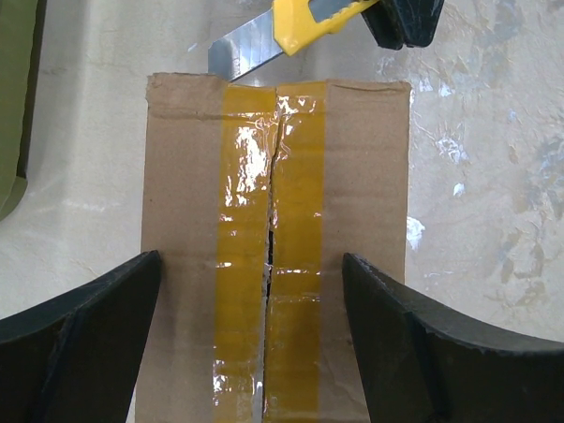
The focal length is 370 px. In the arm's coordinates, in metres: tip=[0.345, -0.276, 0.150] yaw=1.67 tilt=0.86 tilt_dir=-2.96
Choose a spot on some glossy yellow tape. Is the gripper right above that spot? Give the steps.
Glossy yellow tape: pixel (248, 107)
Where the gripper would land: (250, 261)
Error right in the picture ~ -0.001 m
Error up in the picture ~ 0.063 m
Picture right, in the arm's axes = (cos(yaw), sin(yaw)) = (cos(1.67), sin(1.67)) = (-0.099, 0.995)
Picture up, in the arm's axes = (-sin(yaw), cos(yaw)) = (-0.995, -0.099)
Move = error right * picture right + error up * picture up = -0.001 * (-0.099, 0.995) + 0.063 * (-0.995, -0.099) = (-0.063, -0.007) m
Target = tip + move = (0.345, -0.276) + (-0.063, -0.007) = (0.282, -0.283) m
Length of the move = sqrt((-0.063)**2 + (-0.007)**2) = 0.063 m
Lined up (within 0.02 m)? 0.063 >= 0.02, so no
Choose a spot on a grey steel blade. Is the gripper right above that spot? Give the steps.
Grey steel blade: pixel (248, 48)
Where the gripper would land: (250, 261)
Error right in the picture ~ -0.002 m
Error up in the picture ~ 0.091 m
Picture right, in the arm's axes = (cos(yaw), sin(yaw)) = (cos(1.67), sin(1.67)) = (-0.099, 0.995)
Picture up, in the arm's axes = (-sin(yaw), cos(yaw)) = (-0.995, -0.099)
Move = error right * picture right + error up * picture up = -0.002 * (-0.099, 0.995) + 0.091 * (-0.995, -0.099) = (-0.090, -0.011) m
Target = tip + move = (0.345, -0.276) + (-0.090, -0.011) = (0.255, -0.287) m
Length of the move = sqrt((-0.090)**2 + (-0.011)**2) = 0.091 m
Lined up (within 0.02 m)? 0.091 >= 0.02, so no
